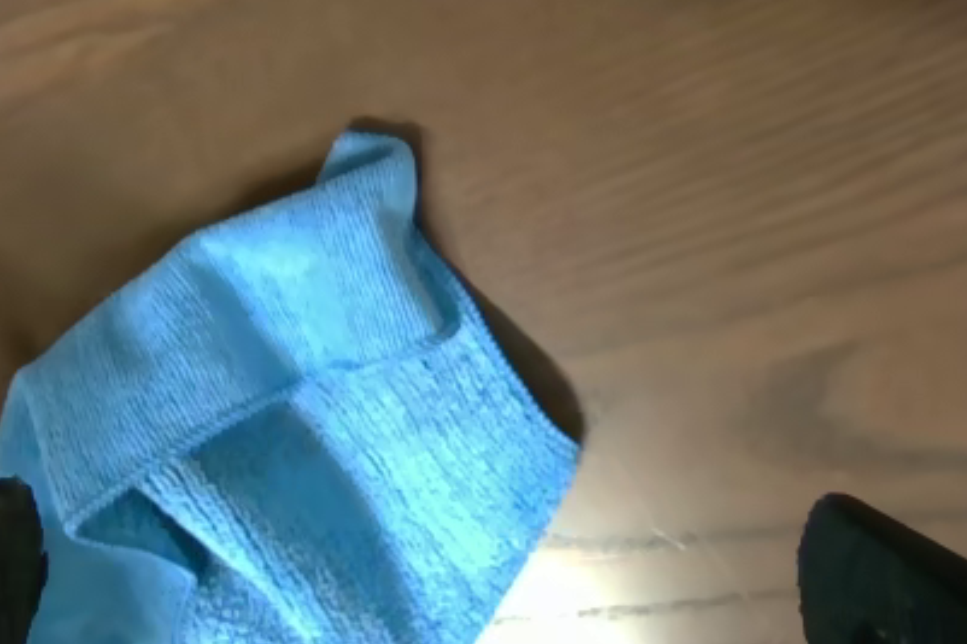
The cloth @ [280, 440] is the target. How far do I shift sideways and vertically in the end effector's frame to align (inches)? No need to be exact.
It's 2 inches left and 4 inches down in the gripper's frame.
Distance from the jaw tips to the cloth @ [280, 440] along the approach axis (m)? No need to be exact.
That'd be 0.15 metres.
